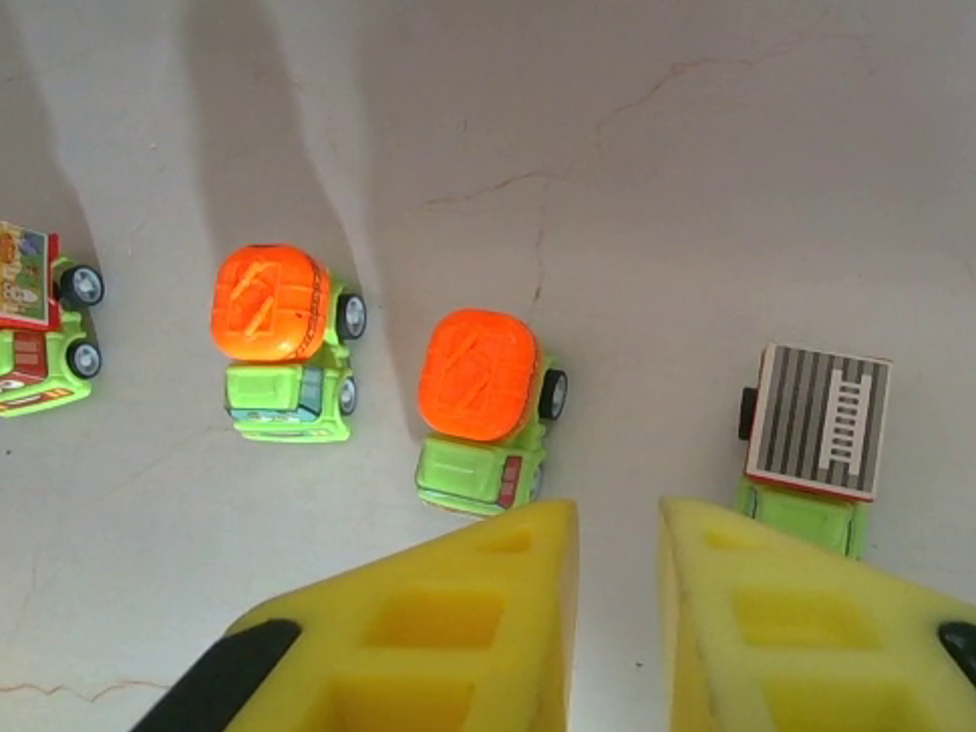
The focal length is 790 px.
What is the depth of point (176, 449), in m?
0.225
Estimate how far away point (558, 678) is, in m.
0.072
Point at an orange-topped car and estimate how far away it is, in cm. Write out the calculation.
Location: (494, 387)
Endpoints: (460, 509), (512, 319)
Apparent size = √((512 − 460)² + (509 − 319)²) = 197 px
Actual size ≈ 4.6 cm
Depth = focal length × actual size ÷ apparent size = 790 × 4.6 ÷ 197 = 18.4 cm
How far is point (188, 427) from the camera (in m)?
0.227
